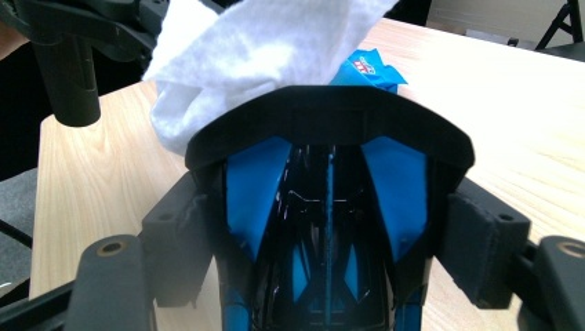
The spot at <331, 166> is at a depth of 8 cm.
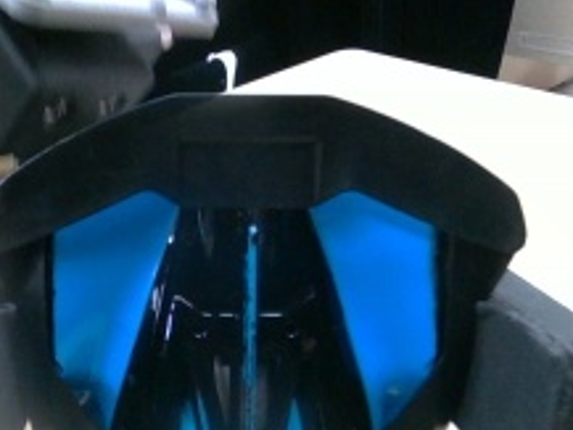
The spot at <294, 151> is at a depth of 7 cm.
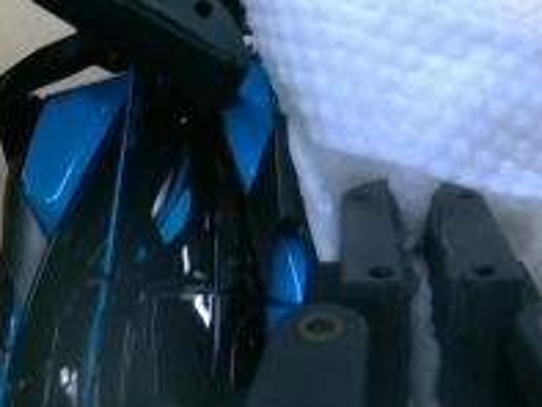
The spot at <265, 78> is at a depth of 11 cm.
